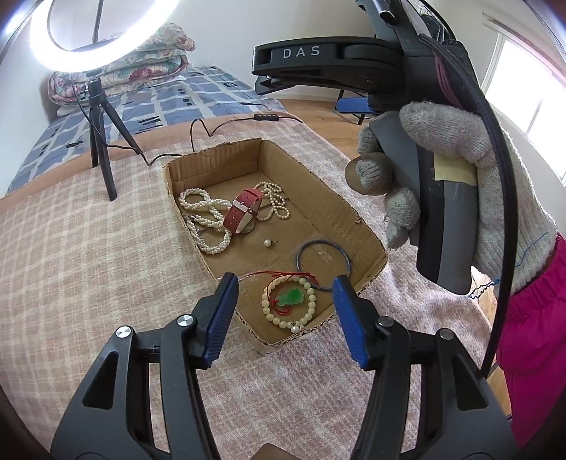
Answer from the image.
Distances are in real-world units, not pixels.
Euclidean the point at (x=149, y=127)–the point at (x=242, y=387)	605 mm
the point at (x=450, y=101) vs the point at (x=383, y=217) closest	the point at (x=450, y=101)
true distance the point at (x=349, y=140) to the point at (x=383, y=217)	1160 mm
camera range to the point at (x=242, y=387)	160 mm
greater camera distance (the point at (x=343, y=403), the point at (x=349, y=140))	the point at (x=349, y=140)
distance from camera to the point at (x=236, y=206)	233 mm
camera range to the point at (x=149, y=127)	464 mm
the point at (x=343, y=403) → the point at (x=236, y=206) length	242 mm
